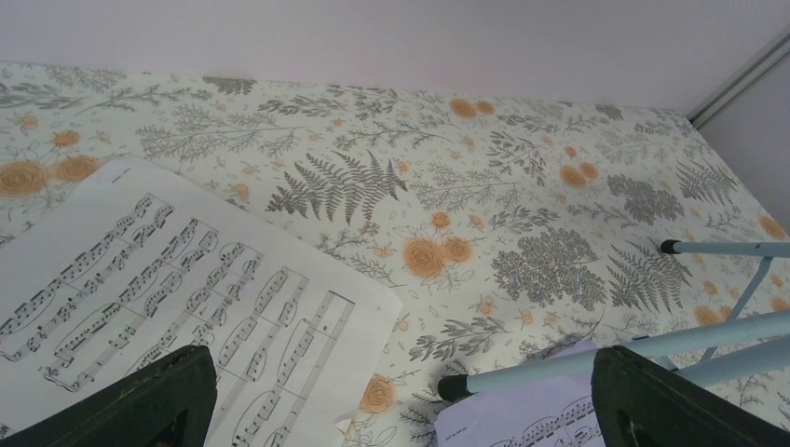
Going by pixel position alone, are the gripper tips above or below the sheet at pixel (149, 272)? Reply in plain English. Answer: In the picture, the gripper tips are below the sheet at pixel (149, 272).
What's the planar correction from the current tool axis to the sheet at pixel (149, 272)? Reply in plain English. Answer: It's 0.207 meters left and 0.104 meters down in the gripper's frame.
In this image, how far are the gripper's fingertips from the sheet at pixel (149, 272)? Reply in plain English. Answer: About 0.309 meters.
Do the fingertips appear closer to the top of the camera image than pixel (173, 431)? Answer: Yes.
